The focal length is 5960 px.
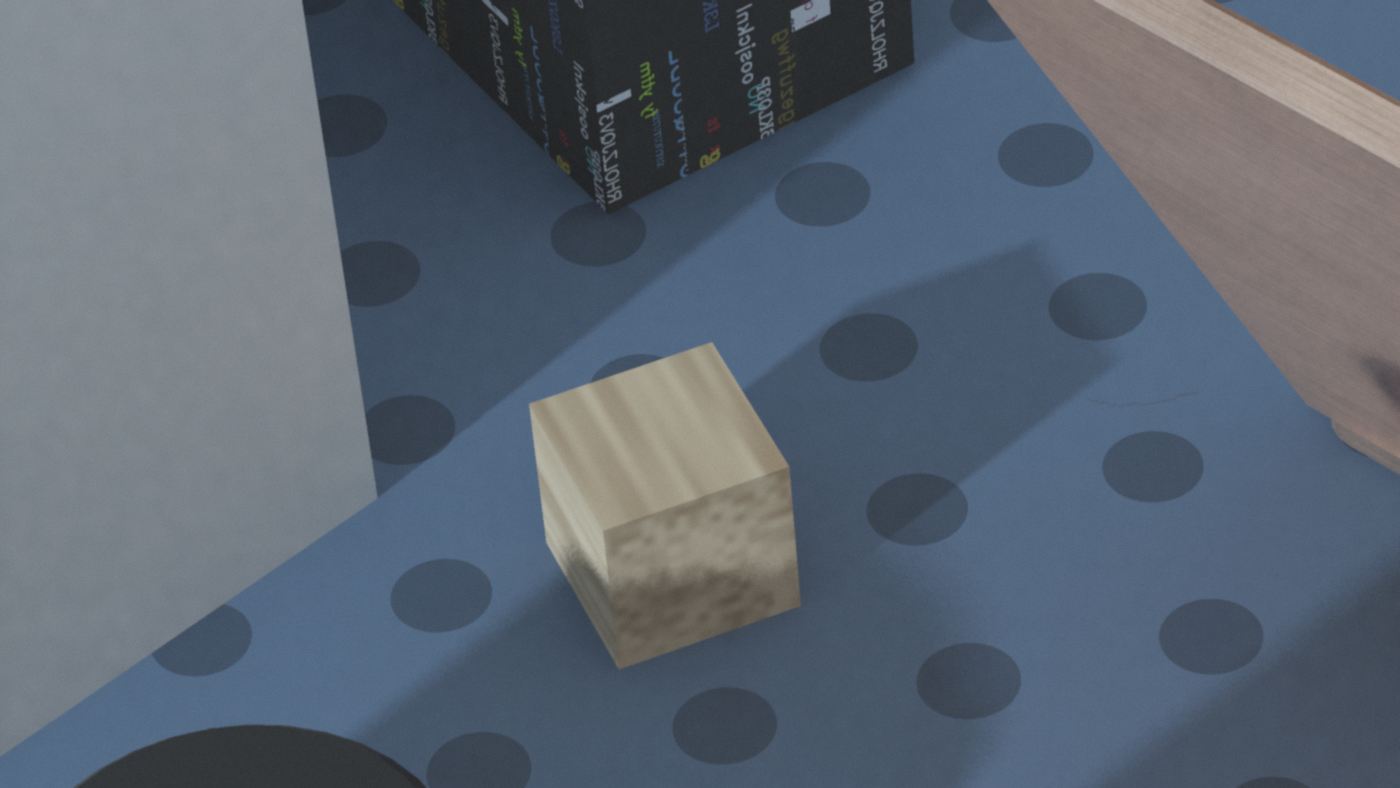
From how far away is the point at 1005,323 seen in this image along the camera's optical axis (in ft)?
3.366

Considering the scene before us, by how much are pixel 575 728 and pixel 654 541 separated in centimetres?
3.4

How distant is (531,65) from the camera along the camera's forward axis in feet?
3.452

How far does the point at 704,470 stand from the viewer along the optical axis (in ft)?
3.147

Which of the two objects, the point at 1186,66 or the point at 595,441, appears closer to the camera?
the point at 1186,66

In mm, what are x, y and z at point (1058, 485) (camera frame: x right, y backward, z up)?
(60, -997, -15)

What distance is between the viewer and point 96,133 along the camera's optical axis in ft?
2.989

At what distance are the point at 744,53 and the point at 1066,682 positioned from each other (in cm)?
14.5

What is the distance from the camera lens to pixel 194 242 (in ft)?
3.083

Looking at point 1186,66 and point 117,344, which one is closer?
point 1186,66

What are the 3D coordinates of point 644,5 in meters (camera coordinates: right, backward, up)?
(-0.010, -1.026, 0.067)

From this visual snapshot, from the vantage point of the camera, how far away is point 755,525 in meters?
0.964

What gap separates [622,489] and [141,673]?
8.8 centimetres

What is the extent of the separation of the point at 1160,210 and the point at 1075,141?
0.133m

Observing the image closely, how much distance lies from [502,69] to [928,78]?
77 mm

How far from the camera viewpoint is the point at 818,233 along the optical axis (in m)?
1.046

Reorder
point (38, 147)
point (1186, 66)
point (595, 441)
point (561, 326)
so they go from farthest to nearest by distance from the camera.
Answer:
1. point (561, 326)
2. point (595, 441)
3. point (38, 147)
4. point (1186, 66)

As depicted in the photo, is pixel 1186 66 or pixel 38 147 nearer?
pixel 1186 66

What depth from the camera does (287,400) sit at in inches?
38.42

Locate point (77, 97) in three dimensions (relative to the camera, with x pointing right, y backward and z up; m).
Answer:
(-0.094, -0.904, 0.045)

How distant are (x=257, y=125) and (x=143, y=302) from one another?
3.3 cm

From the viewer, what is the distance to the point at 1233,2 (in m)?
1.082

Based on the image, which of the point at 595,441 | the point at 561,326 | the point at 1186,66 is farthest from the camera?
the point at 561,326
